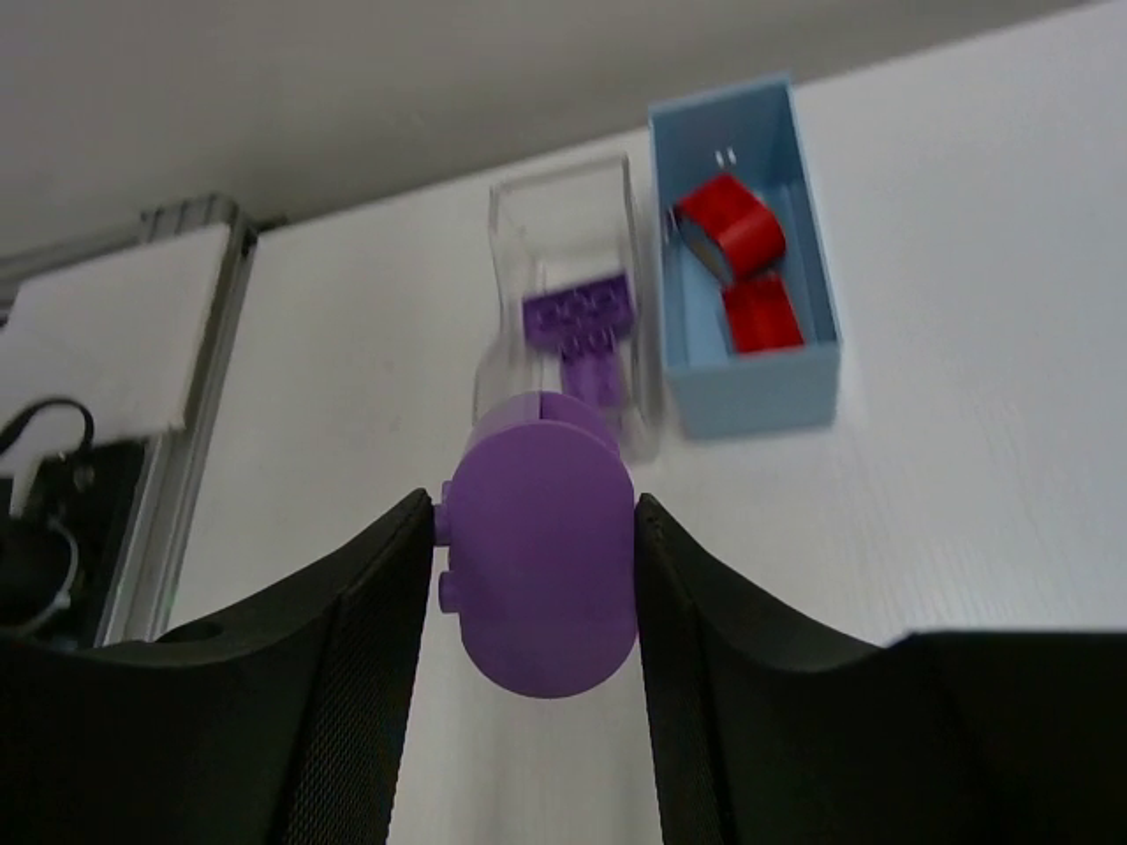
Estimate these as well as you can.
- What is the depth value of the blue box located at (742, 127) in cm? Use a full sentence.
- The photo places the blue box located at (742, 127) at a depth of 37.3 centimetres.
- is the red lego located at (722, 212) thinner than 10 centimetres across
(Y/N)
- Y
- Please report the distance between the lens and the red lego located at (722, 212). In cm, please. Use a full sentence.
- The red lego located at (722, 212) lies at roughly 36.2 centimetres from the camera.
